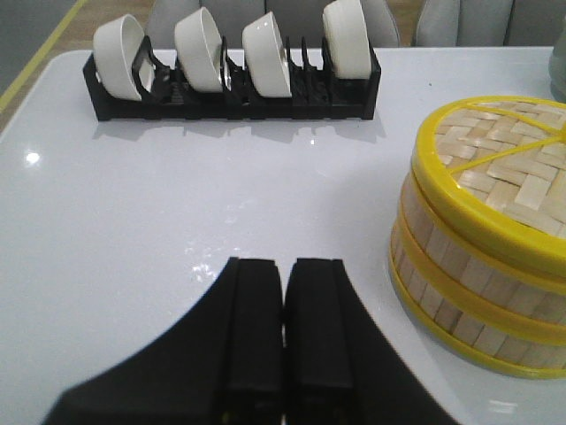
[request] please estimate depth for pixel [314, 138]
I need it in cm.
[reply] Approximately 61.0 cm.
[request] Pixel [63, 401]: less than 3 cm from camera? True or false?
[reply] false
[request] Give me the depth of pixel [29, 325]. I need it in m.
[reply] Approximately 0.393 m.
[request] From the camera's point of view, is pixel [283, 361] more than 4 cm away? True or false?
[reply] true
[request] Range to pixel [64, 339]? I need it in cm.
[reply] The depth is 38.4 cm.
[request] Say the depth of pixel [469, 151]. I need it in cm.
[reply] Roughly 34.6 cm from the viewpoint.
